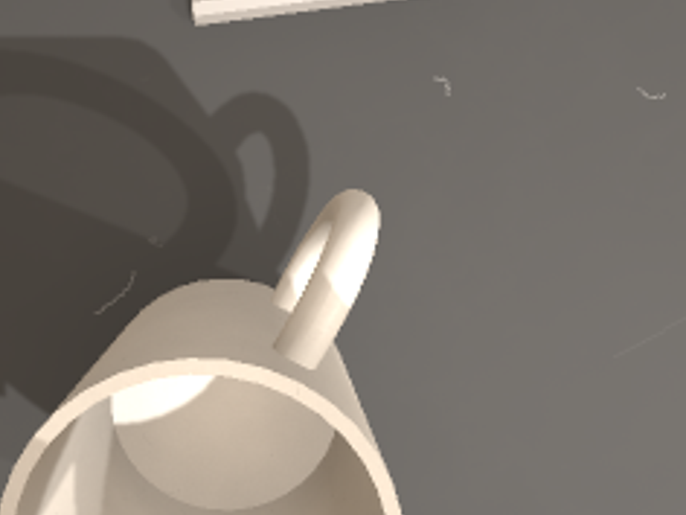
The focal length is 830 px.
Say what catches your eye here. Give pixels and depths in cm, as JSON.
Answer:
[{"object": "mug", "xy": [210, 504], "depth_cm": 25.5}]

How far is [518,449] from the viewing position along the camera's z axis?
0.876 feet

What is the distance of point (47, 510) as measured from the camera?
0.17 meters

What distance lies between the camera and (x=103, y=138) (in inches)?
9.62

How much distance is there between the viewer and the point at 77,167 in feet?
0.80

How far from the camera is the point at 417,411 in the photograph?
10.34 inches

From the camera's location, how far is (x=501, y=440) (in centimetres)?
26.6

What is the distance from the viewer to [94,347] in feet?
0.82

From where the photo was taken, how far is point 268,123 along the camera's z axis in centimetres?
24.9
